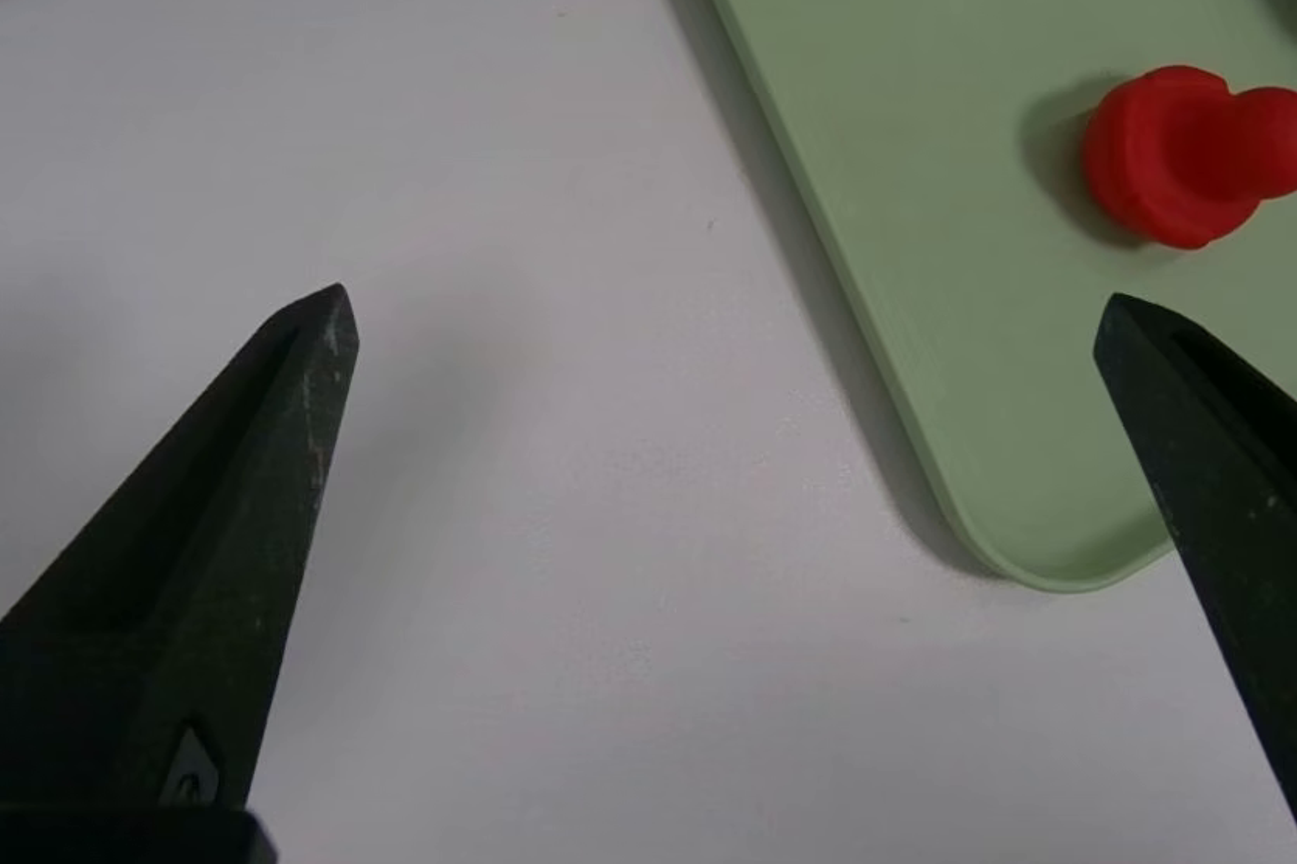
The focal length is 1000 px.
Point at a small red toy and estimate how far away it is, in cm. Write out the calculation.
Pixel: (1200, 154)
Opposite edges: (1180, 248), (1221, 77)
Size in the image = sqrt((1221 - 1180)**2 + (248 - 77)**2) = 176 px
Real size ~ 4.3 cm
Depth = focal length * real size / size in the image = 1000 * 4.3 / 176 = 24.4 cm
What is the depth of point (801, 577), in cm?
23.7
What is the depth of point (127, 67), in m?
0.218
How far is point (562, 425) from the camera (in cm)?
22.9
